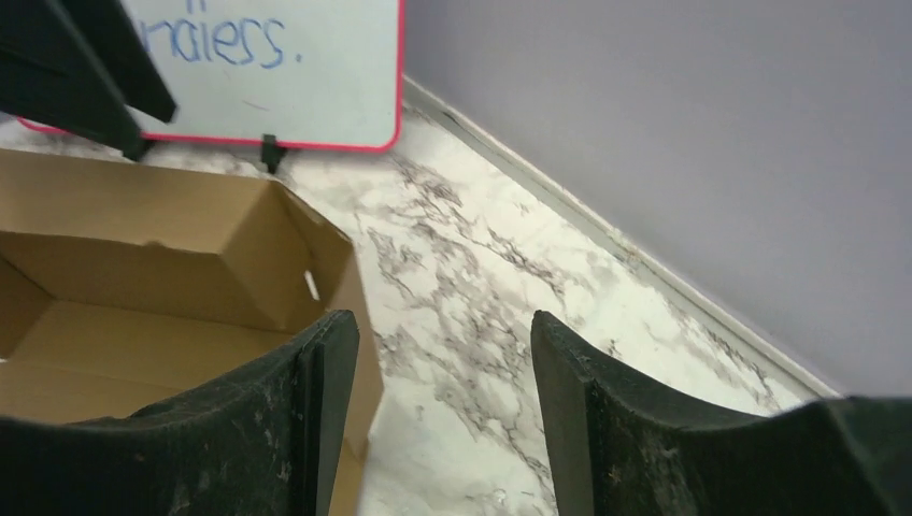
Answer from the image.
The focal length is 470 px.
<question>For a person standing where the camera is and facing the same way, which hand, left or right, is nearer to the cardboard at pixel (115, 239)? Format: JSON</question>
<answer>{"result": "left"}</answer>
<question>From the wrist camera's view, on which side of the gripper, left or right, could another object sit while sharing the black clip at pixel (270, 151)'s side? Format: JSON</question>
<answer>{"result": "left"}</answer>
